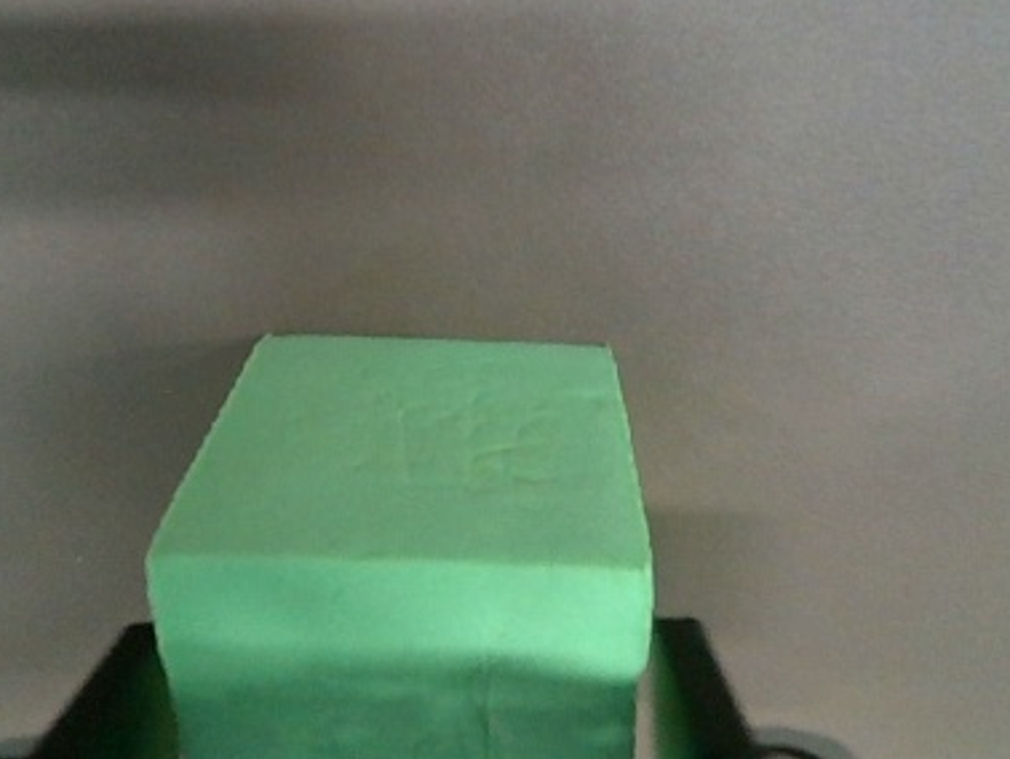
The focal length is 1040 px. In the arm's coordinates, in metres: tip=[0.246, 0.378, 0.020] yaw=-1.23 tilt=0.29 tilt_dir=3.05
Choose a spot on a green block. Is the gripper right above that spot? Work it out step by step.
Green block: at (396, 685)
Spot straight below the gripper: (417, 653)
Error right in the image ≈ 0.004 m
Error up in the image ≈ 0.024 m, ignoring height (the point only appears below the landing spot because of the viewpoint)
Image right, in the arm's axes = (cos(yaw), sin(yaw)) = (cos(-1.23), sin(-1.23)) = (0.334, -0.942)
Image up, in the arm's axes = (-sin(yaw), cos(yaw)) = (0.942, 0.334)
Move = error right * image right + error up * image up = 0.004 * (0.334, -0.942) + 0.024 * (0.942, 0.334) = (0.024, 0.004) m
Target = tip + move = (0.246, 0.378) + (0.024, 0.004) = (0.270, 0.382) m
Length of the move = sqrt(0.024^2 + 0.004^2) = 0.024 m
Lined up (within 0.02 m)? 0.024 >= 0.02, so no
